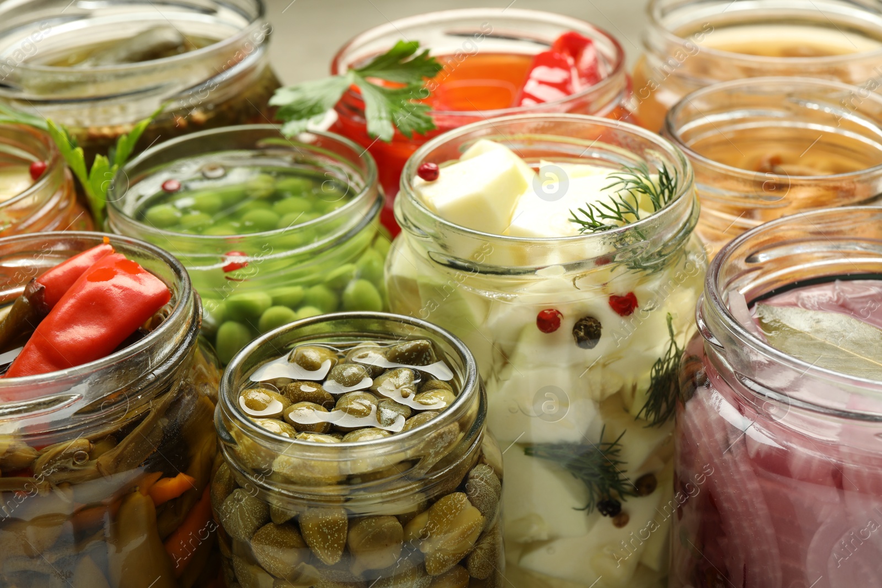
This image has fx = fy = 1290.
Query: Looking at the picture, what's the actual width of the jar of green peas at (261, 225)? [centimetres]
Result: Just about 7.2 centimetres.
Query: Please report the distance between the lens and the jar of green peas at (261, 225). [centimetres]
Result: Roughly 33.0 centimetres from the viewpoint.
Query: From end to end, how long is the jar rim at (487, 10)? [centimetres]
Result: close to 8.5 centimetres
